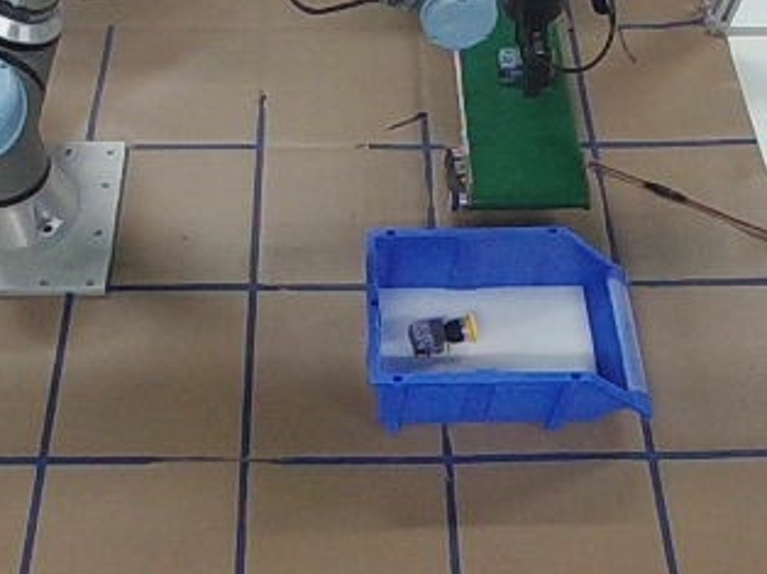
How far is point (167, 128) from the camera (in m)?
1.318
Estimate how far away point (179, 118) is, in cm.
132.6
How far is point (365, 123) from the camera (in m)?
1.321
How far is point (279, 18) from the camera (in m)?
1.428
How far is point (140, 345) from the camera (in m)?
1.143
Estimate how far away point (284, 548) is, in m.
1.011
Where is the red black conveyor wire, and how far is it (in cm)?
(668, 191), 125.1 cm
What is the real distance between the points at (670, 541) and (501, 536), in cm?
18.8
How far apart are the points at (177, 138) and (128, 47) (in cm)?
20.3
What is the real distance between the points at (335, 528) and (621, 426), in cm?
36.4
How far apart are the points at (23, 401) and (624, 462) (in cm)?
72.6
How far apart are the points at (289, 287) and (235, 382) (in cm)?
15.4
